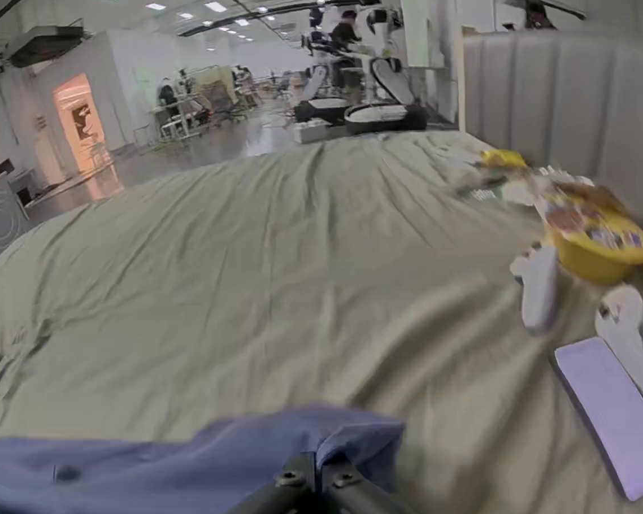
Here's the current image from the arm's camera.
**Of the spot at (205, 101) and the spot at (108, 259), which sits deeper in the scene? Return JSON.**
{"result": "spot at (205, 101)"}

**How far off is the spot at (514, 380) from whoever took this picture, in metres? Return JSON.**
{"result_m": 0.241}

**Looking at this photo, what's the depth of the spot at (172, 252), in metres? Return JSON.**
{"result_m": 0.533}

